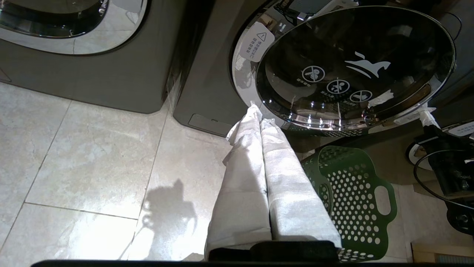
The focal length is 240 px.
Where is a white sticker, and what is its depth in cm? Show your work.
Location: (259, 38)
Endpoints: (245, 35), (266, 50)
Apparent span = sqrt((266 - 245)^2 + (50 - 35)^2) = 26 px
Actual span: about 5.6 cm
Depth = focal length * actual span / apparent span = 240 * 5.6 / 26 = 51.7 cm
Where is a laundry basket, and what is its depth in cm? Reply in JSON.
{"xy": [339, 170], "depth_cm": 105.8}
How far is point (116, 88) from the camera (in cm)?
78.9
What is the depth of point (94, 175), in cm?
84.4
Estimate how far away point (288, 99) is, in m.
0.735
